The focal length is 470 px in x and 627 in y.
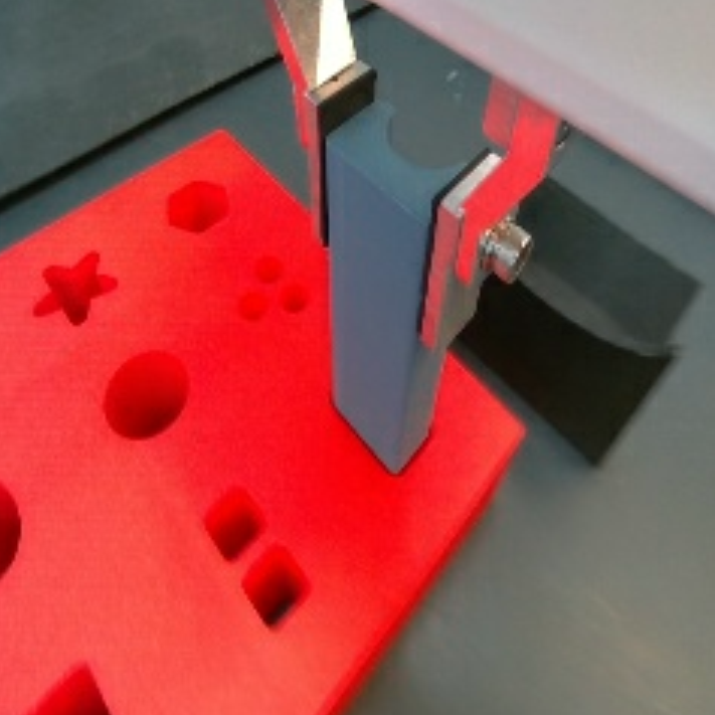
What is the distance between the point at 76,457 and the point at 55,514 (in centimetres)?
1.8

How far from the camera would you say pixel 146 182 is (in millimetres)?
267

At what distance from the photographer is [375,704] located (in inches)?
7.58

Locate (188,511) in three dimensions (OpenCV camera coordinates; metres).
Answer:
(-0.064, 0.044, 0.178)

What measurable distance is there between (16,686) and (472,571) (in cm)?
17.7

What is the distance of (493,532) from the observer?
0.230 meters

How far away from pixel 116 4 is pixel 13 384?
25.7 centimetres

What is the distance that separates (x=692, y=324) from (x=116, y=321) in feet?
1.121

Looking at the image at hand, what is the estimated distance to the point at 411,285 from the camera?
4.85 inches

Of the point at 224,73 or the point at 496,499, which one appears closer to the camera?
the point at 496,499

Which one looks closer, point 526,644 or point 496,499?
point 526,644

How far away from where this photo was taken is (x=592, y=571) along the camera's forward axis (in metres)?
0.223

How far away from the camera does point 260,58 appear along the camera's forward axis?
42.2 cm

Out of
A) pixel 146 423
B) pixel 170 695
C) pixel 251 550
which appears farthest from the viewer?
pixel 146 423

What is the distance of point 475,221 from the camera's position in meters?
0.106

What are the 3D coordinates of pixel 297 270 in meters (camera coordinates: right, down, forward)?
(-0.030, -0.033, 0.240)

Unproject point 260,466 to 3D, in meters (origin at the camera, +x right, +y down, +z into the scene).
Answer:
(-0.038, 0.032, 0.188)

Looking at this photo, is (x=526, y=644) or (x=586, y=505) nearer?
(x=526, y=644)

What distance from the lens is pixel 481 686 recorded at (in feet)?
0.648

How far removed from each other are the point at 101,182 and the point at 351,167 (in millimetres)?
290

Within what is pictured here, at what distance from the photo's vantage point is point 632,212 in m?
0.357

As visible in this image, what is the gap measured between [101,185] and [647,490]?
0.377m

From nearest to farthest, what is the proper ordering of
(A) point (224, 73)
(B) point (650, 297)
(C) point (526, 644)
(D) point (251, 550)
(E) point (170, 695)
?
1. (E) point (170, 695)
2. (D) point (251, 550)
3. (C) point (526, 644)
4. (B) point (650, 297)
5. (A) point (224, 73)
